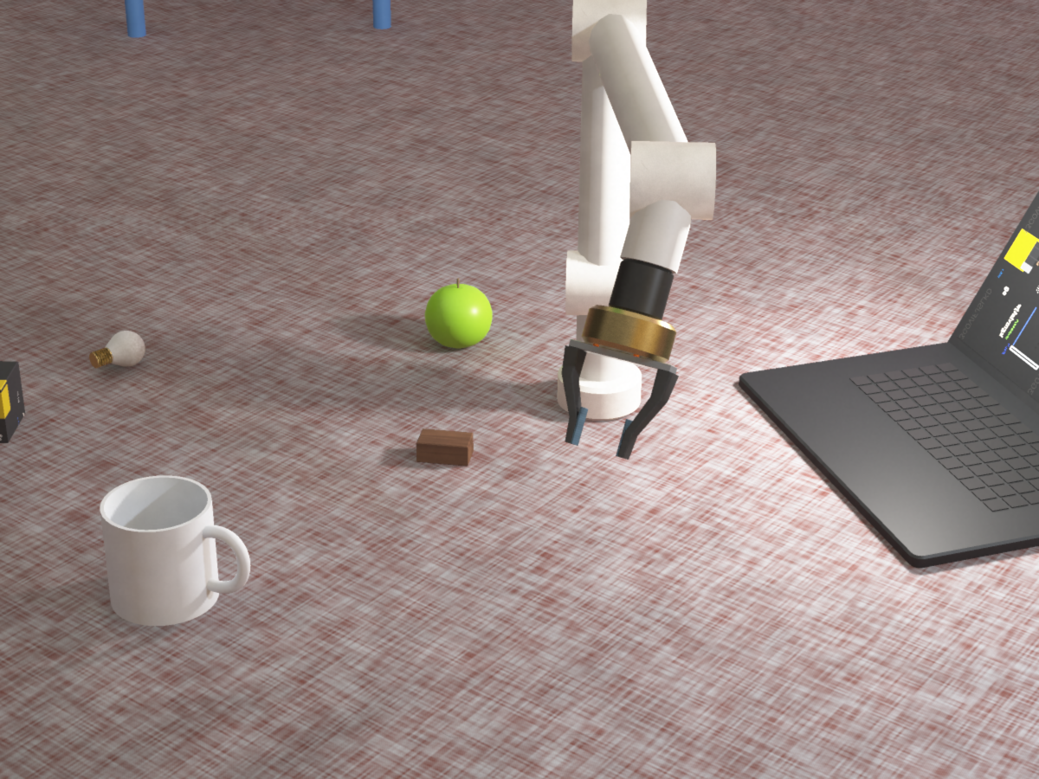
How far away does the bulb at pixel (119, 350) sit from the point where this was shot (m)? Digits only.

1.83

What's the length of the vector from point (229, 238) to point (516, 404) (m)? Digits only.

0.53

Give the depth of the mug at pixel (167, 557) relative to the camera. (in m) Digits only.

1.42

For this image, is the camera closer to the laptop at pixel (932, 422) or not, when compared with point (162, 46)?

yes

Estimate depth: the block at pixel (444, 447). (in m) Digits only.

1.67

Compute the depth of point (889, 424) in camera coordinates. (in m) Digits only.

1.72

